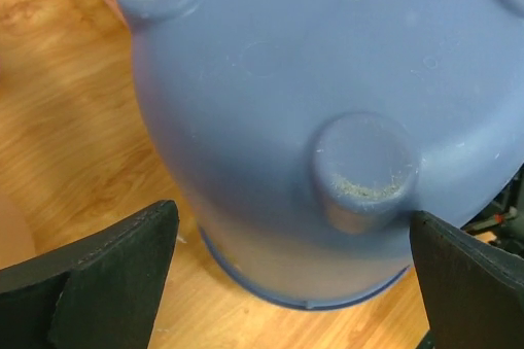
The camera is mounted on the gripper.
The remaining forward travel before the fingers are even with the blue container at (345, 70) is 1.6 in.
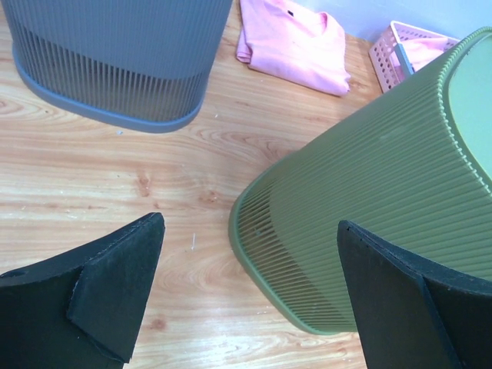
The remaining forward travel before the fingers are even with the grey ribbed container at (125, 63) is 8.4 in.
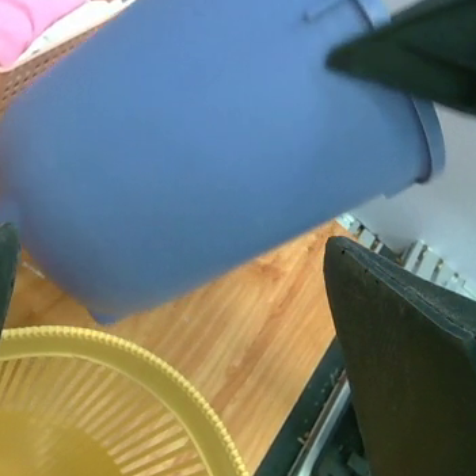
The remaining forward travel before the fingers are even with the large blue plastic container at (194, 139) is 5.3 in.
